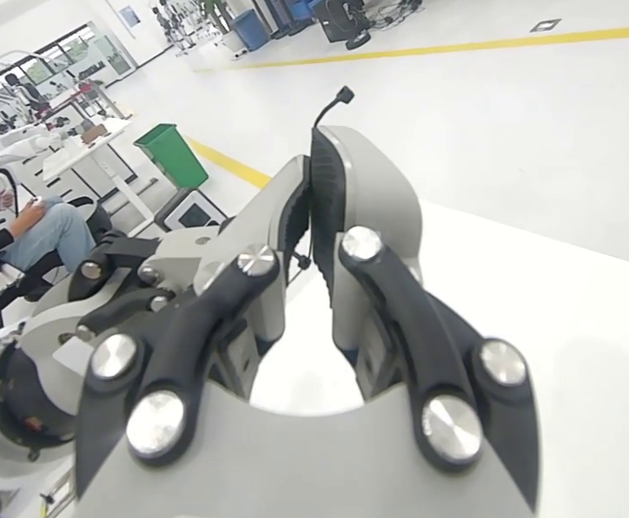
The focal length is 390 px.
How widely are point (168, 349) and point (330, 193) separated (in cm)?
5.6

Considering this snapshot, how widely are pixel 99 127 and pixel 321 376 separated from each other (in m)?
2.506

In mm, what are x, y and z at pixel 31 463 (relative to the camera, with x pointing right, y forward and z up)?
(-137, 219, -93)

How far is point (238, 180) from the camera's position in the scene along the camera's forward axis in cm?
243.5

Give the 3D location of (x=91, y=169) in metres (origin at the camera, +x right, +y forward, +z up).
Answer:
(-1.799, 2.999, 0.724)

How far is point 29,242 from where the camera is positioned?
1.841m

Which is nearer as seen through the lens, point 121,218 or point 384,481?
point 384,481

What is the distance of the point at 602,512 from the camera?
292 millimetres

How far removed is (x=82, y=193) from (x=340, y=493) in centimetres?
357.9

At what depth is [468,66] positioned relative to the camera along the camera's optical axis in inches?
78.32

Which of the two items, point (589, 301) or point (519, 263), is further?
point (519, 263)

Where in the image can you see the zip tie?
(340, 98)

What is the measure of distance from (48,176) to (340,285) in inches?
103.81

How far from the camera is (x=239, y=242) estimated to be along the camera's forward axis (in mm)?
95

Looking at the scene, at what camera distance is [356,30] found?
3.194 m

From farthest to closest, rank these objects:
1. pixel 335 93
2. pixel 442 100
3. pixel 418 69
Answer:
pixel 335 93 → pixel 418 69 → pixel 442 100

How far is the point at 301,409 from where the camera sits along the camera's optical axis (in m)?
0.431

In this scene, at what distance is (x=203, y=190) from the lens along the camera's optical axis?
2.587 metres
